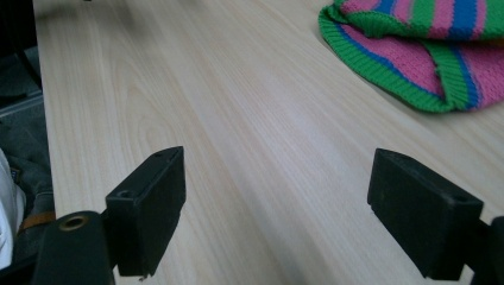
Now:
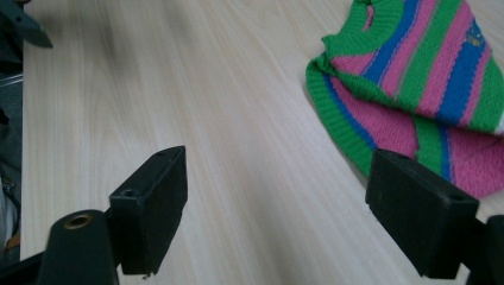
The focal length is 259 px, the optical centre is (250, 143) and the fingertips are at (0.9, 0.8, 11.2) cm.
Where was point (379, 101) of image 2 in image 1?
[394, 30]
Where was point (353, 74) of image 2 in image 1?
[365, 10]
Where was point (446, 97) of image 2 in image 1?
[456, 12]
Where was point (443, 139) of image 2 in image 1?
[458, 57]
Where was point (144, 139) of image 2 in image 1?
[170, 90]
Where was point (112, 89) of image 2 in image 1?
[131, 54]
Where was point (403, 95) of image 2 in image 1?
[416, 18]
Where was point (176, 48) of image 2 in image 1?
[189, 18]
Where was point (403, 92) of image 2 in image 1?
[415, 15]
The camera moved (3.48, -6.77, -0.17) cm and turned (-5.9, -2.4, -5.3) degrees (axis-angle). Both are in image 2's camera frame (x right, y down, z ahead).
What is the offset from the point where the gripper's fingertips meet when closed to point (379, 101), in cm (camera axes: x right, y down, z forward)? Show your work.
Same point in image 1: (394, 30)
Lens distortion: small
Without the rotation = (394, 30) rotated by (5.9, 2.4, 5.3) degrees = (428, 9)
Parallax in y = 9 - 101 = -92 px
Pixels from centre = 9 - 143 = -134 px
Depth = (focal length * move down - pixels from centre * move ahead) / parallax = (259 * (-6.77) - (-134) * (-0.17)) / (-92) = (-1753.43 - 22.78) / (-92) = -1776.21 / (-92) = 19.3 cm
Right of the camera = (x - centre x) * depth / focal length = (379 - 250) * 19.3 / 259 = 9.6 cm
Down from the camera = (y - centre y) * depth / focal length = (101 - 143) * 19.3 / 259 = -3.1 cm
Offset = (right, down, depth) - fingertips = (9.6, -3.1, 19.3) - (0.9, 0.8, 11.2) = (8.7, -3.9, 8.1) cm
If I closed now, would that point be between the fingertips? no
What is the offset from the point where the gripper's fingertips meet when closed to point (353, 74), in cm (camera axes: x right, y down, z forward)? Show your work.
Same point in image 1: (365, 10)
Lens distortion: small
Without the rotation = (365, 10) rotated by (5.9, 2.4, 5.3) degrees = (400, -16)
Parallax in y = -16 - 74 = -90 px
Pixels from centre = -16 - 143 = -159 px
Depth = (focal length * move down - pixels from centre * move ahead) / parallax = (259 * (-6.77) - (-159) * (-0.17)) / (-90) = (-1753.43 - 27.03) / (-90) = -1780.46 / (-90) = 19.8 cm
Right of the camera = (x - centre x) * depth / focal length = (353 - 250) * 19.8 / 259 = 7.9 cm
Down from the camera = (y - centre y) * depth / focal length = (74 - 143) * 19.8 / 259 = -5.3 cm
Offset = (right, down, depth) - fingertips = (7.9, -5.3, 19.8) - (0.9, 0.8, 11.2) = (7.0, -6.1, 8.6) cm
If I closed now, would that point be between the fingertips? no
